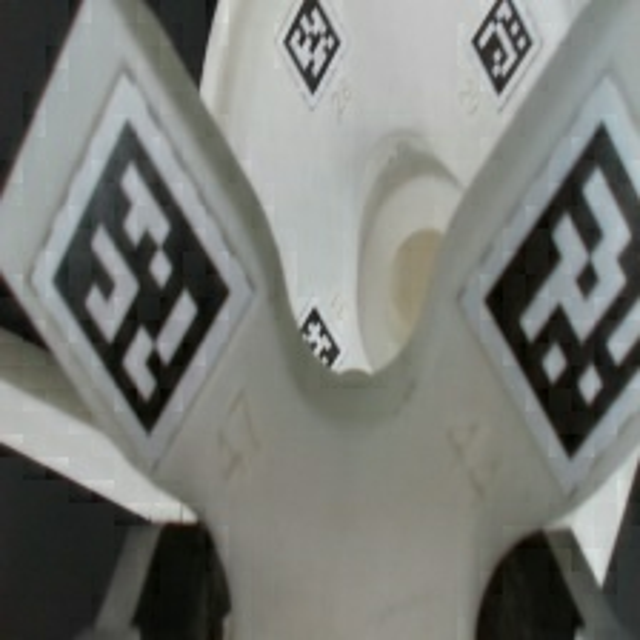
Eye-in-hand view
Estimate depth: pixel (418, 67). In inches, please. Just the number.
8.5

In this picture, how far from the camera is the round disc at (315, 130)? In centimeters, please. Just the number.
22.6

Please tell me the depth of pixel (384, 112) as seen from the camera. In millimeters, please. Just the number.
222

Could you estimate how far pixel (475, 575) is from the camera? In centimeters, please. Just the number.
7.5

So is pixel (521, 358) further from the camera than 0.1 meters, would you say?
No

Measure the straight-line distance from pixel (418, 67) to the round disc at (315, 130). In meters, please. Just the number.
0.052

